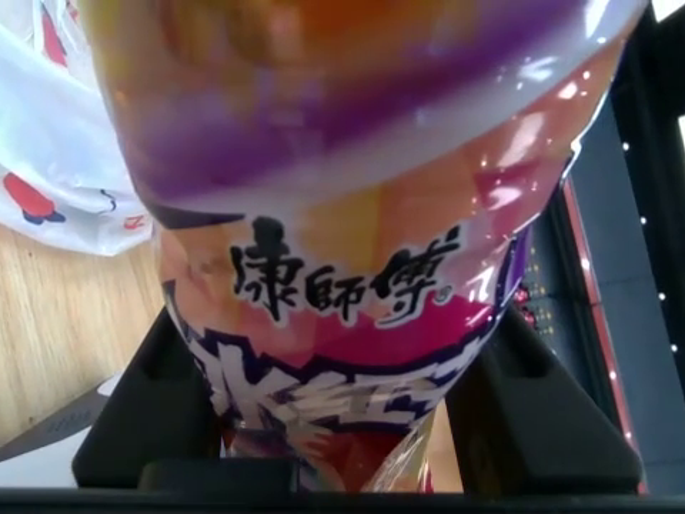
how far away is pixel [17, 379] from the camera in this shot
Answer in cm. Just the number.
15.3
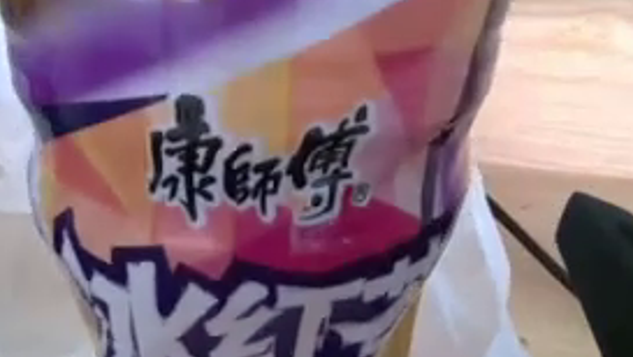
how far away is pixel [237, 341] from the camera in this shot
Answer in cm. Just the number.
8.3
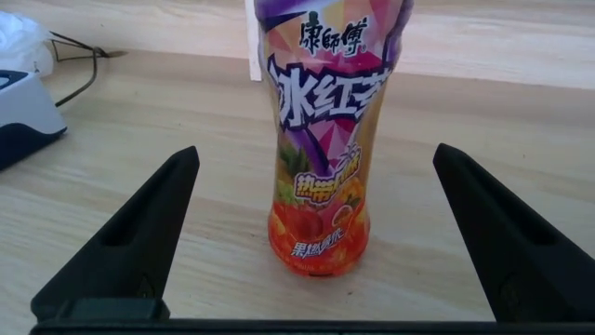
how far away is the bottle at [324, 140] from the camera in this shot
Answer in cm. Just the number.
12.6
